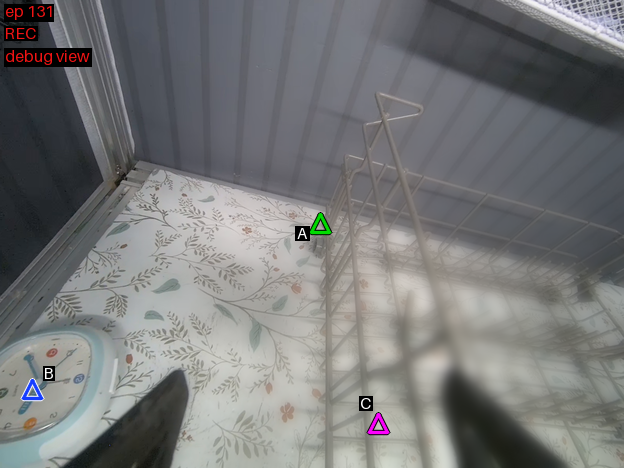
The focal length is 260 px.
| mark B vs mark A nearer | Mark B |
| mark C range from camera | 12.2 inches |
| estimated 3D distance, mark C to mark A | 12.0 inches |
